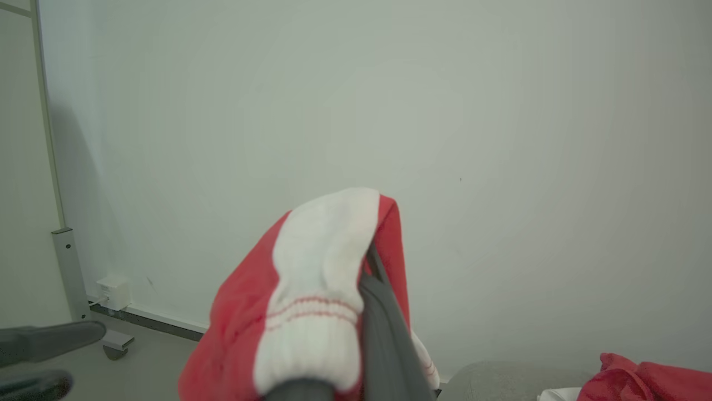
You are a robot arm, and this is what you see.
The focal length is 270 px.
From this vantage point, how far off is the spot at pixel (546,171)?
53.5 cm
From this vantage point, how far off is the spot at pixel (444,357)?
69.3 cm
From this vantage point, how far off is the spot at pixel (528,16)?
47.5 cm
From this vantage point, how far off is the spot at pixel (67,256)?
70.0 cm
